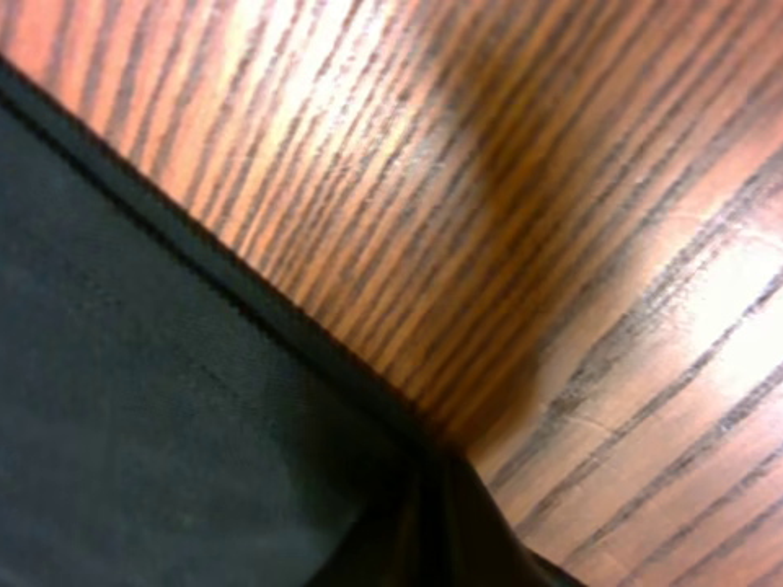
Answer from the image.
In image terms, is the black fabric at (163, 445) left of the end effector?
yes
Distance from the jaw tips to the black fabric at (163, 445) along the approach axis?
0.6 cm
